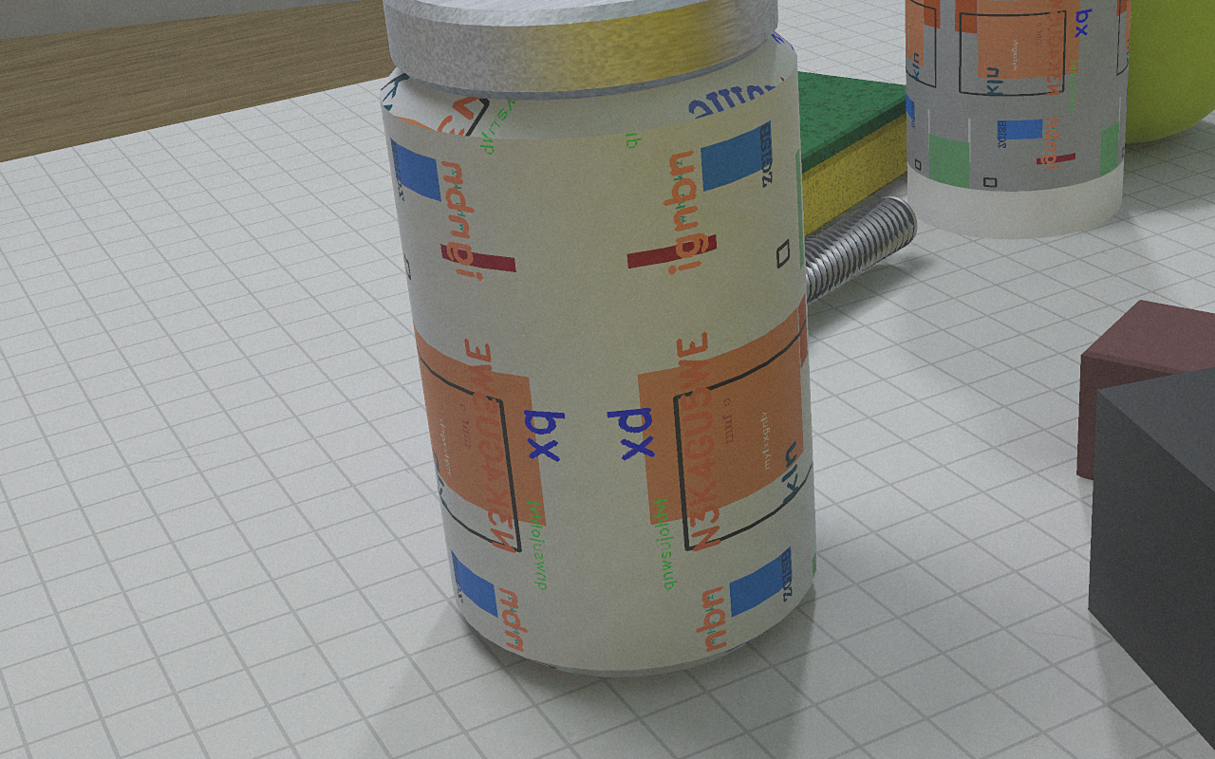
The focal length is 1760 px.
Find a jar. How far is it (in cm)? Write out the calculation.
Pixel: (608, 319)
Opposite edges: (416, 342), (807, 326)
Span in the image = √((807 − 416)² + (342 − 326)²) = 391 px
Physical span ≈ 7.3 cm
Depth = focal length × physical span ÷ span in the image = 1760 × 7.3 ÷ 391 = 32.9 cm
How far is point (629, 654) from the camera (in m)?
0.330
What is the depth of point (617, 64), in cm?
28.4
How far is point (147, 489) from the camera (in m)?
0.426
